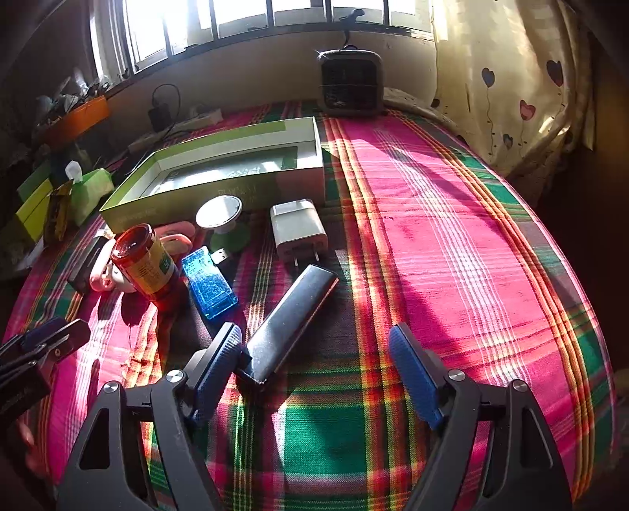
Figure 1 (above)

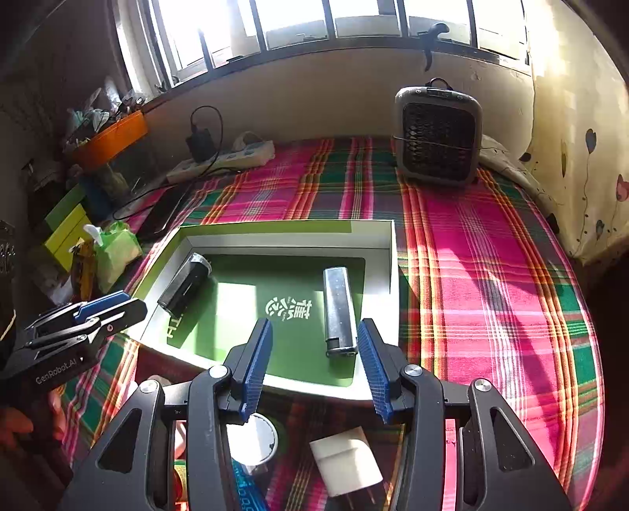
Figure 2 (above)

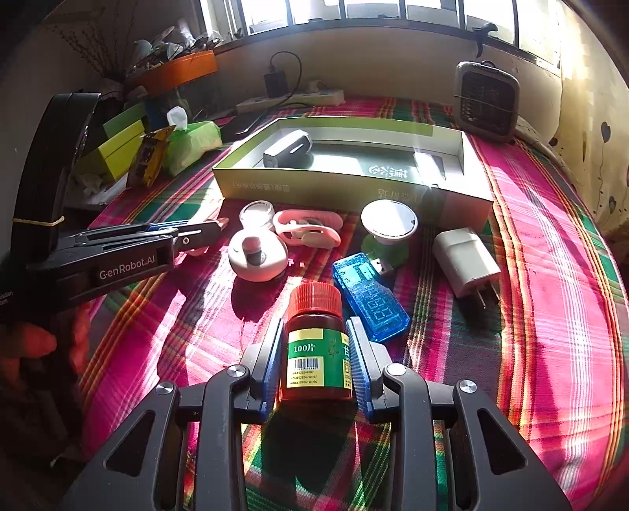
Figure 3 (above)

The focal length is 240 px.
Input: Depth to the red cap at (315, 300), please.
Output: approximately 111 mm
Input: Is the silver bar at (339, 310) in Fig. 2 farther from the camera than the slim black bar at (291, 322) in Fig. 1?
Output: yes
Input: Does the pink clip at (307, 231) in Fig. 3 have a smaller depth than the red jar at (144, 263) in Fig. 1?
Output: no
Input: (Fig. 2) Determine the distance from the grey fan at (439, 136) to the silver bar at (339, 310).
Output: approximately 245 mm
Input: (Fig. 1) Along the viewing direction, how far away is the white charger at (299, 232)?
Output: approximately 151 mm
